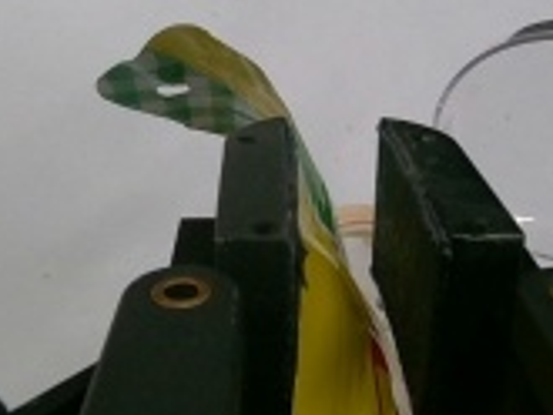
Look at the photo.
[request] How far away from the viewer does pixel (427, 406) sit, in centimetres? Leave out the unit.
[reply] 8.5
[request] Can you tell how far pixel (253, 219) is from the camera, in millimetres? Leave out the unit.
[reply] 83
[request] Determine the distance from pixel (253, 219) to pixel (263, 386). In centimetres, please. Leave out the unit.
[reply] 1.9
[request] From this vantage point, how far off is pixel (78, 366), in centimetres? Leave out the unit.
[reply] 28.0
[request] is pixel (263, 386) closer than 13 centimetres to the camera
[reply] yes
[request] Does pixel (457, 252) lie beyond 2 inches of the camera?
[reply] yes
